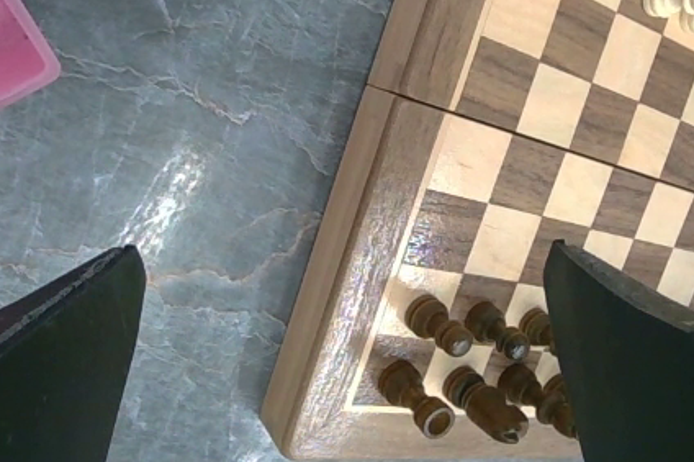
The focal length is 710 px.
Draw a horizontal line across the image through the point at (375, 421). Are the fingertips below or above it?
above
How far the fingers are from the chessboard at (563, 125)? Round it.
about 16 cm
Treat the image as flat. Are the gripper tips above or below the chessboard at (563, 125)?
below
